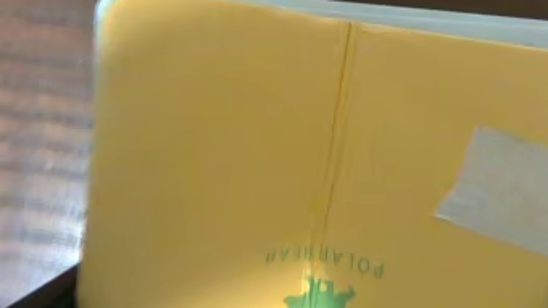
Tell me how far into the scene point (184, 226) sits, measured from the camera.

7.9 centimeters.

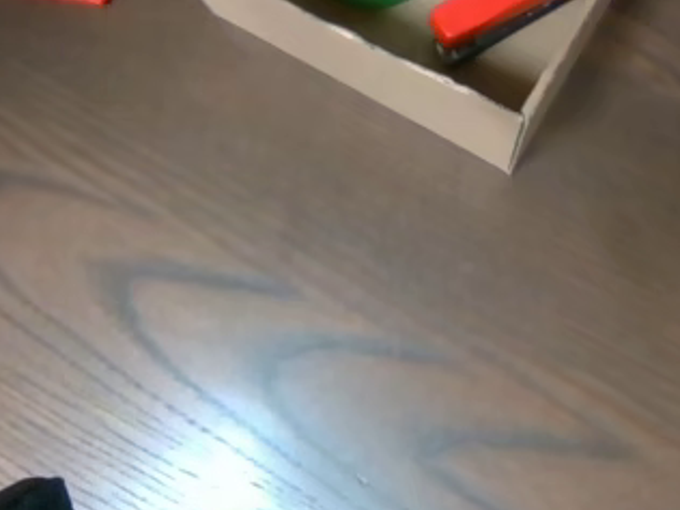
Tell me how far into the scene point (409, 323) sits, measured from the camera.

36.9 centimeters.

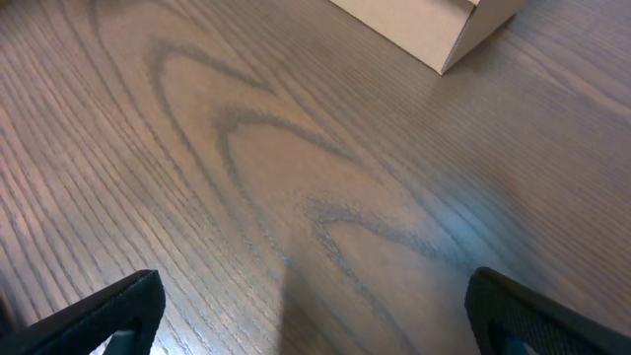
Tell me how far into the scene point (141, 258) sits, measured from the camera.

18.1 centimeters.

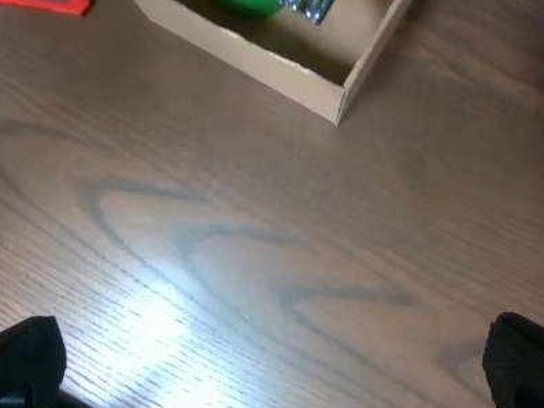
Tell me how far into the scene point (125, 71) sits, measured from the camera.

38.8 centimeters.

